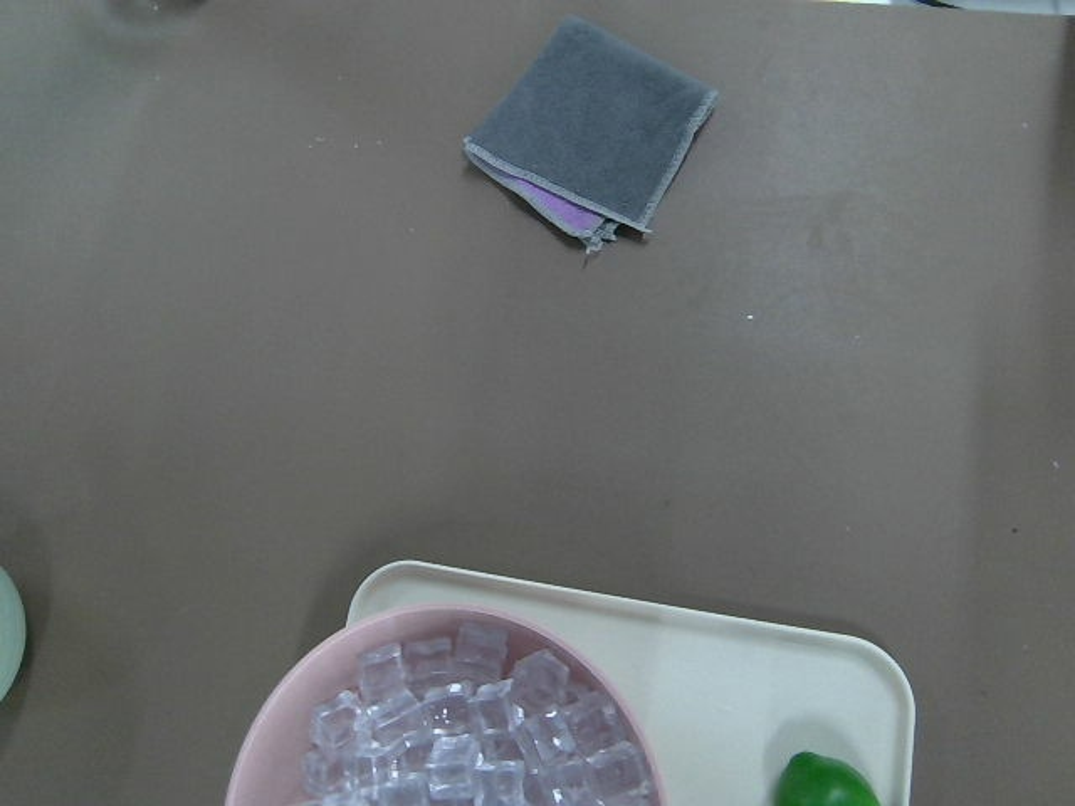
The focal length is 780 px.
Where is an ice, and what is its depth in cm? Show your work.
Location: (540, 675)
Edge pixels: (540, 650), (540, 712)
Size in the image = 712 − 650 = 62 px
Actual size ≈ 2.8 cm
Distance = focal length × actual size ÷ size in the image = 780 × 2.8 ÷ 62 = 35.2 cm
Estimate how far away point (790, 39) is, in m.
0.506
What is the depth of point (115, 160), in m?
0.563
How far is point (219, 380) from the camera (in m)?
0.508
